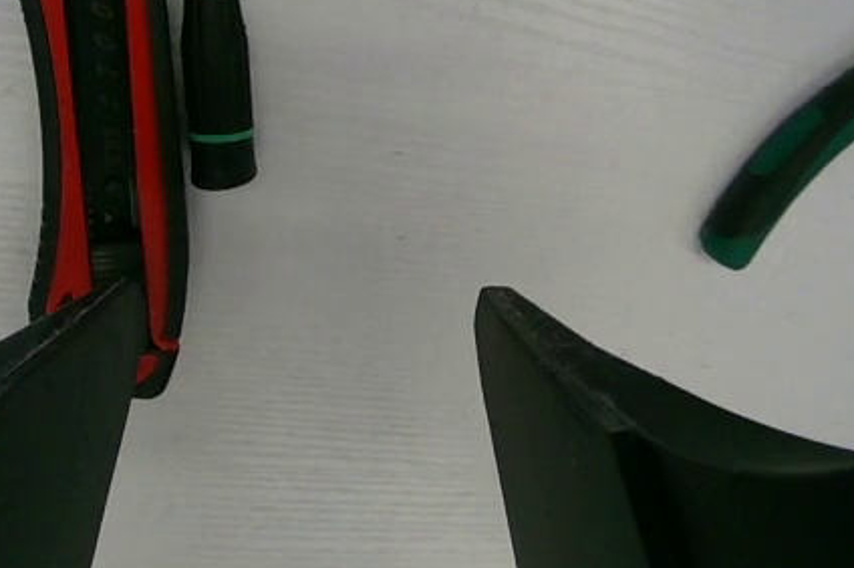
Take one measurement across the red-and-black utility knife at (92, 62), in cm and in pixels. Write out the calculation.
True size ≈ 3.0 cm
Endpoints: (34, 66), (170, 58)
Apparent size = √((170 - 34)² + (66 - 58)²) = 136 px
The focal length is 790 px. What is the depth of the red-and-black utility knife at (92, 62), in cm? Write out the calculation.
Depth = focal length · true size / apparent size = 790 · 3.0 / 136 = 17.4 cm
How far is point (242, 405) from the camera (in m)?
0.240
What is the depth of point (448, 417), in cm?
25.8
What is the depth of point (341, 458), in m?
0.255
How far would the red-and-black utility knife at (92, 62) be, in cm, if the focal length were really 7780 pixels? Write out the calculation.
Depth = focal length · true size / apparent size = 7780 · 3.0 / 136 = 171.6 cm
